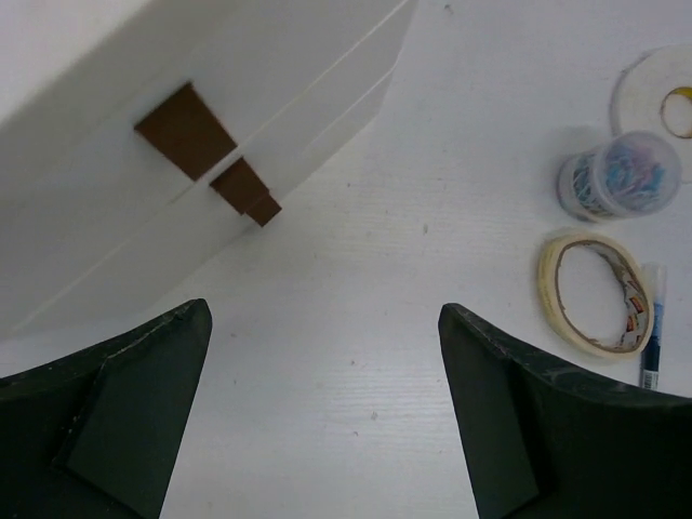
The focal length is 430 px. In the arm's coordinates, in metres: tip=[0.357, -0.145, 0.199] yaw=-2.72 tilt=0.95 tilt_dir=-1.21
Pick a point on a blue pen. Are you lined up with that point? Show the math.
Blue pen: pixel (654, 270)
Where the gripper would land if lowered vertically: (313, 300)
Error right in the image ≈ 0.277 m
Error up in the image ≈ 0.024 m
Image right, in the arm's axes = (cos(yaw), sin(yaw)) = (cos(-2.72), sin(-2.72)) = (-0.912, -0.409)
Image up, in the arm's axes = (-sin(yaw), cos(yaw)) = (0.409, -0.912)
Move = error right × image right + error up × image up = 0.277 × (-0.912, -0.409) + 0.024 × (0.409, -0.912) = (-0.243, -0.135) m
Goal = tip + move = (0.357, -0.145) + (-0.243, -0.135) = (0.114, -0.280) m
Distance to move = √((-0.243)² + (-0.135)²) = 0.278 m
Lined up (within 0.02 m)? 0.278 ≥ 0.02, so no
